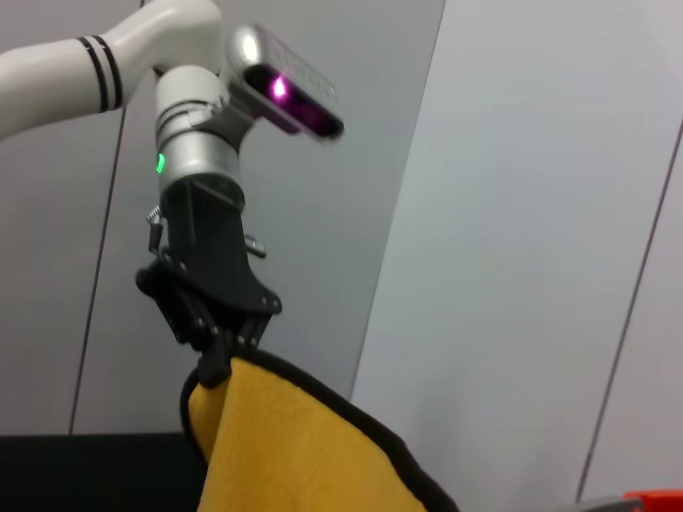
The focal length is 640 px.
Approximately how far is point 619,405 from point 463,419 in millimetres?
212

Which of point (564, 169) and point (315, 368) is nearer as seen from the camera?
point (564, 169)

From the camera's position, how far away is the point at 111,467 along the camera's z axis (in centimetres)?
74.9

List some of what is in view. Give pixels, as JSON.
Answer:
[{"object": "towel", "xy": [287, 448]}]

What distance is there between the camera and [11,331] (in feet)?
2.362

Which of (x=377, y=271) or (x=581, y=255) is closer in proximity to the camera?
(x=581, y=255)

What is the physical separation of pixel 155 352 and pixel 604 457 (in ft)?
1.724

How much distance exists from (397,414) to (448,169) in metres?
0.343

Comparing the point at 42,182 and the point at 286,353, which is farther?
the point at 286,353

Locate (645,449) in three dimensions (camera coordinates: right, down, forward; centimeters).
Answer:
(27.2, 17.6, 59.9)

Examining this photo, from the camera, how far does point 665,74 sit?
0.628 m

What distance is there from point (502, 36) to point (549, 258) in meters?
0.295

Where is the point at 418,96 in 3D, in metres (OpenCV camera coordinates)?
(0.099, -0.227, 0.913)

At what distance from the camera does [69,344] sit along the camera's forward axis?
75.5 cm

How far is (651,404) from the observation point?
59.9 cm

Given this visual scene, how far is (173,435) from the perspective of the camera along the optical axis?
32.91 inches

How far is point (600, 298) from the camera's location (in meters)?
0.655

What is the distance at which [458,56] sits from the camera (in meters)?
0.872
